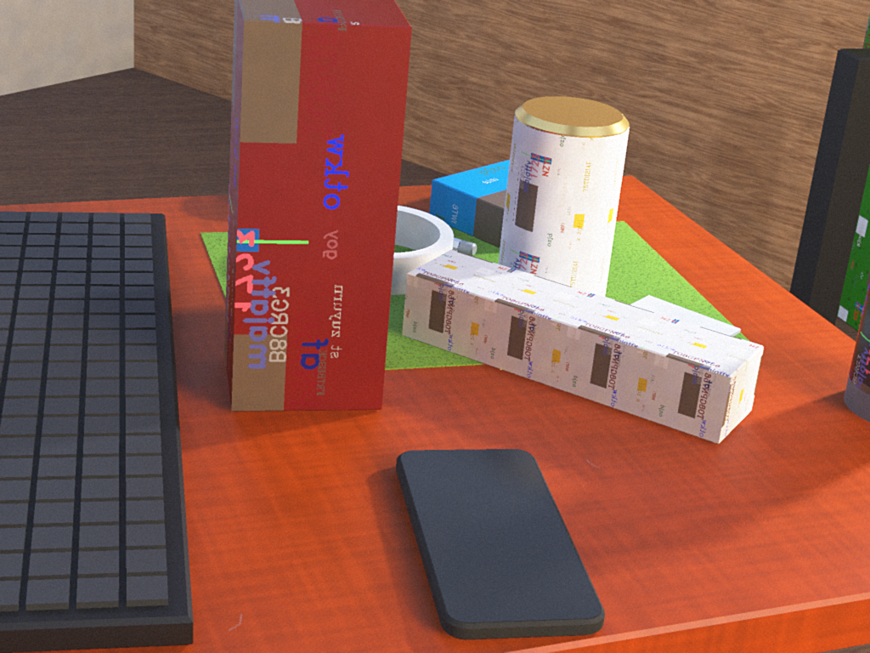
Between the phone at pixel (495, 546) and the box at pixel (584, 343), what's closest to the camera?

The phone is nearer.

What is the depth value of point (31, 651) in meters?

Roughly 0.587 meters.

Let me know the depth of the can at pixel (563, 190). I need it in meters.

Somewhere near 0.863 meters.

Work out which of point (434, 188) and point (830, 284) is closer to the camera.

It looks like point (434, 188) is nearer.

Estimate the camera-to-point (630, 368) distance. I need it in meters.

Roughly 0.797 meters from the viewpoint.

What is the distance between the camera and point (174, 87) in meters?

4.356 meters.

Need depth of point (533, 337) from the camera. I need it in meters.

It's about 0.823 meters away.

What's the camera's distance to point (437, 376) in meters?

Roughly 0.830 meters.

